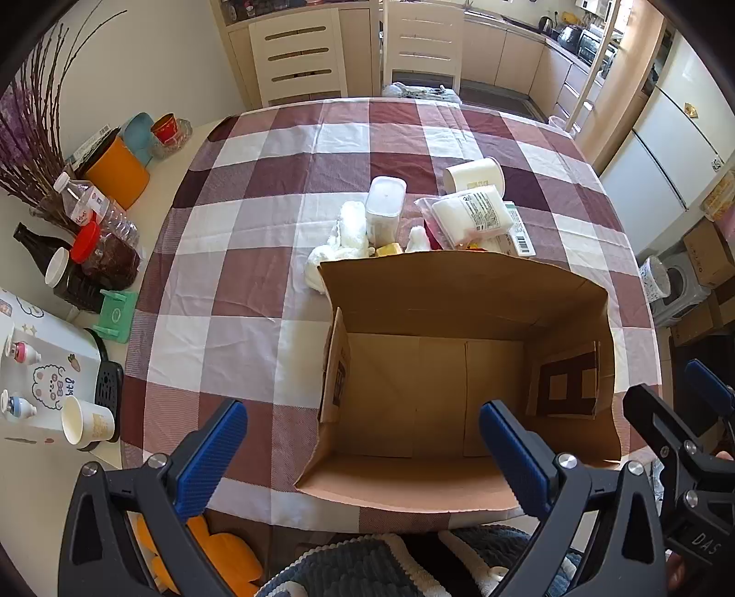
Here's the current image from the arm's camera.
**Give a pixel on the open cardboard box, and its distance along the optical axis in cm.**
(460, 391), 27.3cm

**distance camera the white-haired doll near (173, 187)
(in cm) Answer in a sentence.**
I can't answer that: there isn't a white-haired doll in the photo.

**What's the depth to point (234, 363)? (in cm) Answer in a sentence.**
Its depth is about 29.0cm.

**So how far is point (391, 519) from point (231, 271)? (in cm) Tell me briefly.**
approx 33.5cm

